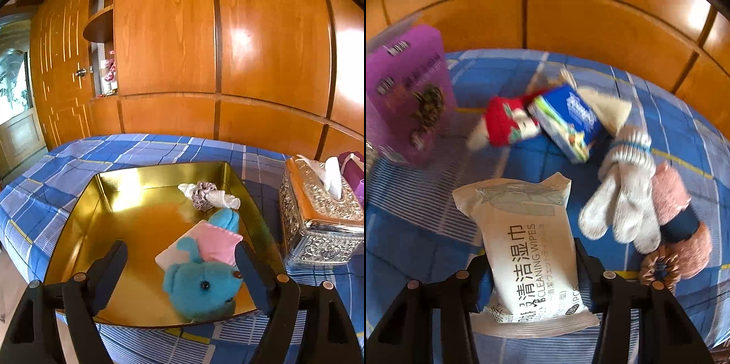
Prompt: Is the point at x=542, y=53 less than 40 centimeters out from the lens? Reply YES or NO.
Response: YES

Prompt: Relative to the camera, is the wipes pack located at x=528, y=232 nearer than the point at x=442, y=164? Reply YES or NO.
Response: YES

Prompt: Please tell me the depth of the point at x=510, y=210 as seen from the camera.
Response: 9.3 centimeters

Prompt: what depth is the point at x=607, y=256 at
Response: 14.6 centimeters

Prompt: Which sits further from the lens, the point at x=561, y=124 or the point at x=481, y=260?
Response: the point at x=561, y=124

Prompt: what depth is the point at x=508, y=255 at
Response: 8.2 centimeters

